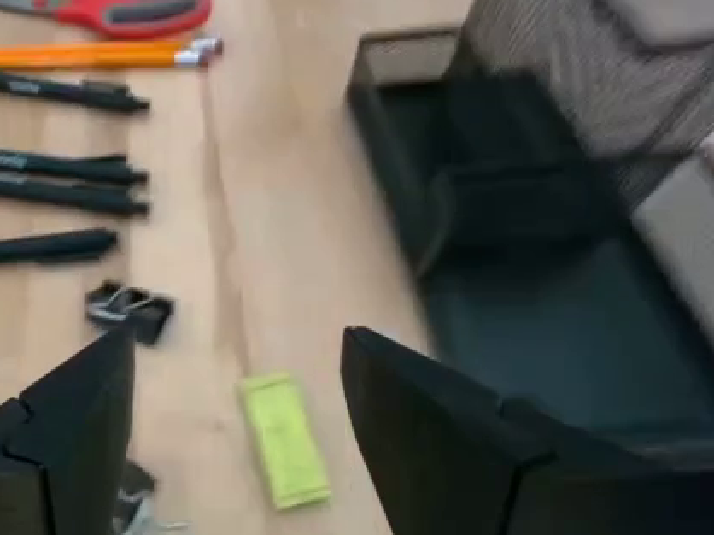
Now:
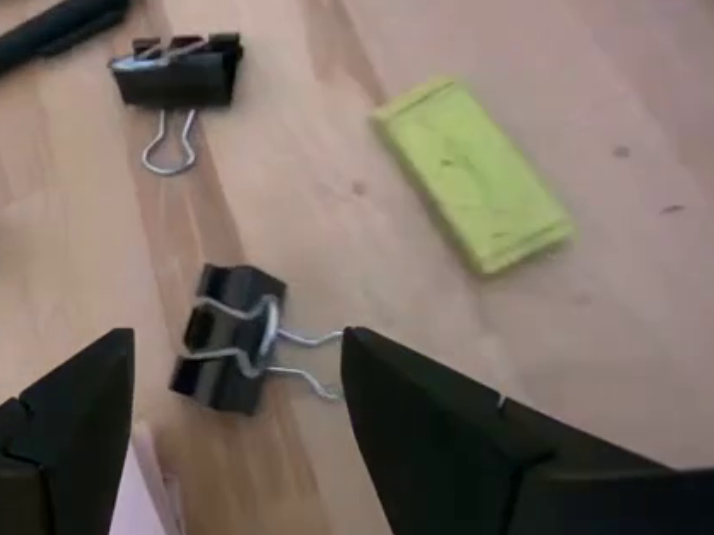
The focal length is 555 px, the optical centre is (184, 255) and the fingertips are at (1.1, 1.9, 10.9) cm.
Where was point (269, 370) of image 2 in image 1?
out of view
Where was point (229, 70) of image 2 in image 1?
[160, 323]
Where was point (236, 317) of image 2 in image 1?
[122, 498]
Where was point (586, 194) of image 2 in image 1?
[343, 473]
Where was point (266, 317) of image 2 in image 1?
[140, 503]
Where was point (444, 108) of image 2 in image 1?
[278, 395]
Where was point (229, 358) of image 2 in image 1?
[110, 523]
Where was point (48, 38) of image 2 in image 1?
[45, 252]
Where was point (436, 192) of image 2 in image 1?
[261, 445]
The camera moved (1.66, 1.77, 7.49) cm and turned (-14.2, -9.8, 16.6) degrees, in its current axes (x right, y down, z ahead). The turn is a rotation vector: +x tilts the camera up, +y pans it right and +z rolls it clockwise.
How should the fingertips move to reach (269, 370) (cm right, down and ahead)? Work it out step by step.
Match in image 1: out of view, so can't triangulate
Depth ≈ 13.0 cm
Right of the camera = (x − centre x) × depth ÷ focal length = (269 − 184) × 13.0 ÷ 555 = 2.0 cm
Down from the camera = (y − centre y) × depth ÷ focal length = (370 − 255) × 13.0 ÷ 555 = 2.7 cm
From the fingertips = (right, down, depth) − fingertips = (2.0, 2.7, 13.0) − (1.1, 1.9, 10.9) = (0.9, 0.8, 2.1) cm
Between the fingers? no
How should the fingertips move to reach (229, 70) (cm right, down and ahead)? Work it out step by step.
Match in image 1: (160, 323)
Lens distortion: small
With the camera's turn undone = (160, 323) rotated by (14.2, 9.8, -16.6) degrees = (255, 177)
Shift in y = 177 − 70 = 107 px
Pixels from centre = 177 − 255 = -78 px
Depth = (focal length × move down − pixels from centre × move ahead) ÷ shift = (555 × 1.77 − (-78) × 7.49) ÷ 107 = (982.35 − (-584.22)) ÷ 107 = 1566.57 ÷ 107 = 14.6 cm
Right of the camera = (x − centre x) × depth ÷ focal length = (229 − 184) × 14.6 ÷ 555 = 1.2 cm
Down from the camera = (y − centre y) × depth ÷ focal length = (70 − 255) × 14.6 ÷ 555 = -4.9 cm
From the fingertips = (right, down, depth) − fingertips = (1.2, -4.9, 14.6) − (1.1, 1.9, 10.9) = (0.1, -6.8, 3.7) cm
Between the fingers? no
